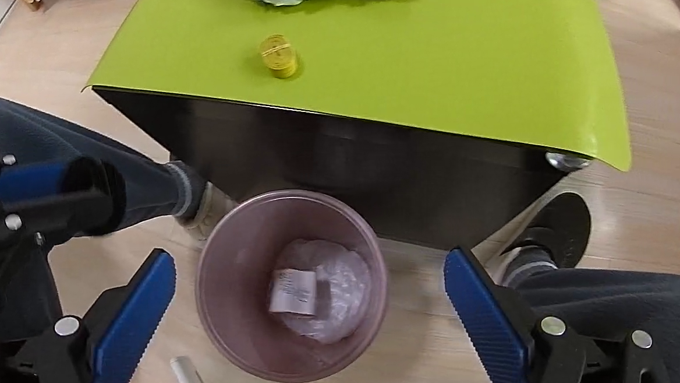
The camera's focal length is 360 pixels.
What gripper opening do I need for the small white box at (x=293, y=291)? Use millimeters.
Around 69 mm, I'd say.
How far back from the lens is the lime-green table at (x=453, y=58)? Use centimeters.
That's 21.4 cm.
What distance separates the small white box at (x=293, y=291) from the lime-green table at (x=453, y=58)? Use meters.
Somewhere around 0.416 m.
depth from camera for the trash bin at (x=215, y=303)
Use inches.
It's roughly 15.1 in from the lens.
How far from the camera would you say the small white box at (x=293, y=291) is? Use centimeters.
The depth is 51.2 cm.
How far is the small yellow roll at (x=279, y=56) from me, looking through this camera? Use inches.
8.9 in or so.
